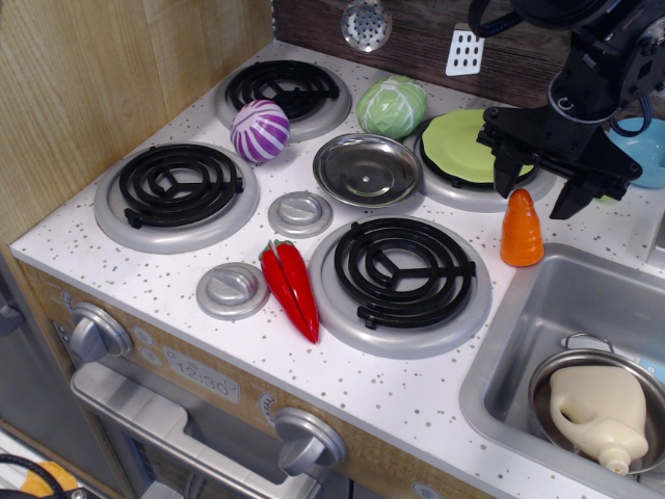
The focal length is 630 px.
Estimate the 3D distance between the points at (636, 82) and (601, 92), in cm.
1.7
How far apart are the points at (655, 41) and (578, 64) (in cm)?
4.6
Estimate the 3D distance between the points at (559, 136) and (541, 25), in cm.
14.3
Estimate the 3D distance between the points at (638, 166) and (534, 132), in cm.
6.7
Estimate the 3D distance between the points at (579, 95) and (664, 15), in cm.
7.0
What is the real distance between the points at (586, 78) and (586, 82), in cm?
0.2
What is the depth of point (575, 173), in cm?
41.7
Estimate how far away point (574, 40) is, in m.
0.347
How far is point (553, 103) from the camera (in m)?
0.366
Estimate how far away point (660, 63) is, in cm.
32.7
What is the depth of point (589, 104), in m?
0.351
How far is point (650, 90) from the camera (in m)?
0.351
